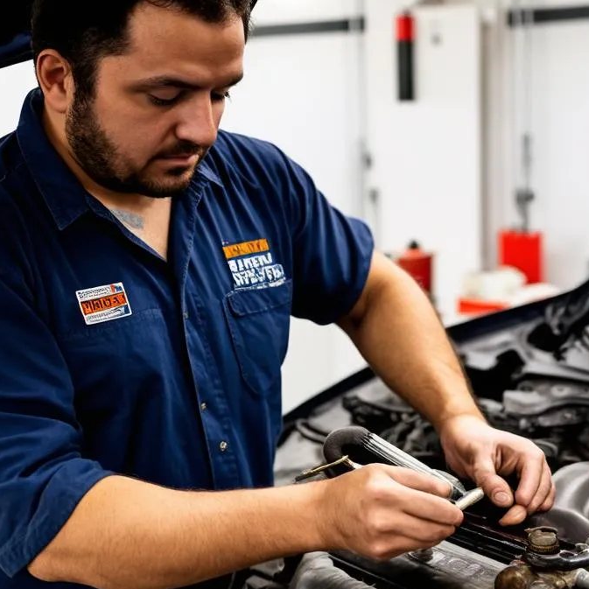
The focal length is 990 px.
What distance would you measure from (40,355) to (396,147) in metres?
3.68

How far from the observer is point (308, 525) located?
124 cm

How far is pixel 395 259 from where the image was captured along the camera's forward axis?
429 cm

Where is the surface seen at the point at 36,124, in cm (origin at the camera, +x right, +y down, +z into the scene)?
(-37, -24, 145)

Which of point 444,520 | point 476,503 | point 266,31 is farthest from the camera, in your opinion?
point 266,31

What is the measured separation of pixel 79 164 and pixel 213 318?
303mm

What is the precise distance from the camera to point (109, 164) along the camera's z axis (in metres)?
1.36

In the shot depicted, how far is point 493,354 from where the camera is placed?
7.37 feet

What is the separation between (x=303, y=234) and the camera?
175cm

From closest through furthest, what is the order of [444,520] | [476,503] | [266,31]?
1. [444,520]
2. [476,503]
3. [266,31]

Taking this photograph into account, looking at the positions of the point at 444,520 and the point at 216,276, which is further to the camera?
the point at 216,276

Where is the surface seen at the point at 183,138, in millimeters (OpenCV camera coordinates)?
(-147, -207, 1337)

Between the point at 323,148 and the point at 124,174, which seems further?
the point at 323,148

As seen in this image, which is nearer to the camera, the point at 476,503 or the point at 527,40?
the point at 476,503

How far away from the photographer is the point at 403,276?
1.90m

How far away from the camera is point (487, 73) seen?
4801mm

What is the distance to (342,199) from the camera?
481 centimetres

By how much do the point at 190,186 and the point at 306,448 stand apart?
69cm

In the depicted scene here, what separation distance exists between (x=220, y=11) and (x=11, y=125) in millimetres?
877

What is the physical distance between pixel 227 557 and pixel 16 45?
0.78 meters

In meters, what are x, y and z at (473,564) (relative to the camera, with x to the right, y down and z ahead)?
(0.25, 0.38, 1.37)

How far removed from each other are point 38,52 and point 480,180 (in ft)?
12.4

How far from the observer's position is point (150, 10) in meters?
1.26
